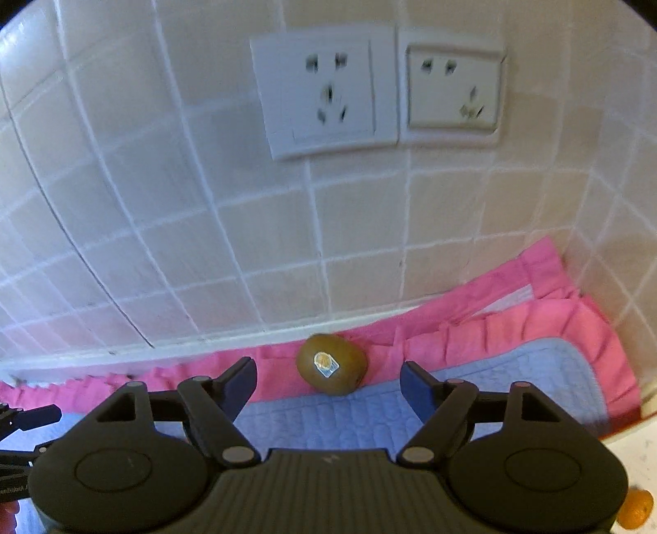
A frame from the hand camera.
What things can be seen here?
There is a kiwi with a sticker, a pale blue quilted mat with a pink ruffled edge, a small orange item, two wall sockets, a tiled wall and a black gripper.
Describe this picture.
A black gripper reaches over a pale blue quilted mat with pink ruffled trim, where a brown kiwi rests near a tiled wall with two power sockets.
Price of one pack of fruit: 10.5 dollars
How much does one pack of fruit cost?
One pack of fruit costs 10.5 dollars.
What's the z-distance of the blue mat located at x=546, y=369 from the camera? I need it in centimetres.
25.5
